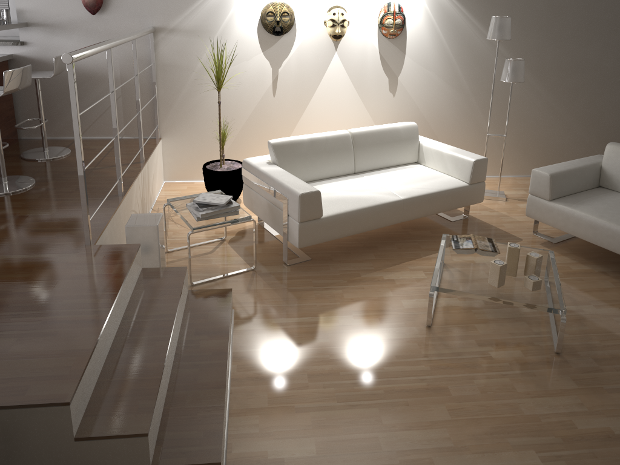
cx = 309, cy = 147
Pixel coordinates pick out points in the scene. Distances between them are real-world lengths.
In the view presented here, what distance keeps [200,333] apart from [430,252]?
1907 millimetres

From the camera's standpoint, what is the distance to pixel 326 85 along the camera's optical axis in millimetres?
5147

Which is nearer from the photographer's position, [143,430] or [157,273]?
[143,430]

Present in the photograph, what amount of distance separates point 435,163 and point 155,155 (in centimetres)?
249

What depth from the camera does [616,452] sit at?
2200mm

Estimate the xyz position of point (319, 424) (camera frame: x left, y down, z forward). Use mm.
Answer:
(-41, 1206, 2313)

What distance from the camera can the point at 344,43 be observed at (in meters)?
5.05

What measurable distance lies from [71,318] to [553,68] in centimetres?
488

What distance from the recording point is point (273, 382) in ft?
8.39

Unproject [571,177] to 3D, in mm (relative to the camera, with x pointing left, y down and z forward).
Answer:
(-1981, 227, 4012)

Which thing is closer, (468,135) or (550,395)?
(550,395)

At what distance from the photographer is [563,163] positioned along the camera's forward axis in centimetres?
414

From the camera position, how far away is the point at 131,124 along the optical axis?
16.6 ft

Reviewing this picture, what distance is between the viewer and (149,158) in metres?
4.51

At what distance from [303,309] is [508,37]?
2.96 meters

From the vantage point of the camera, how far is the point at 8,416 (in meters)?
1.79

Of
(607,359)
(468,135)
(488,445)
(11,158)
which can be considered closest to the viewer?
(488,445)

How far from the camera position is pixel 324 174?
421 cm

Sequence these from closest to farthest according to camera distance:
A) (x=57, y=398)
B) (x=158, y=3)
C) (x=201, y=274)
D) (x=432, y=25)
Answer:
(x=57, y=398)
(x=201, y=274)
(x=158, y=3)
(x=432, y=25)

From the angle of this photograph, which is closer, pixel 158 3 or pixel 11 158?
pixel 11 158

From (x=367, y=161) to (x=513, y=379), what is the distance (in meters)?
2.14

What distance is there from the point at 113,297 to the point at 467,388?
172cm

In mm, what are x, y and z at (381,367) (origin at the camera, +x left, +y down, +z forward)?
(-359, 1109, 2679)
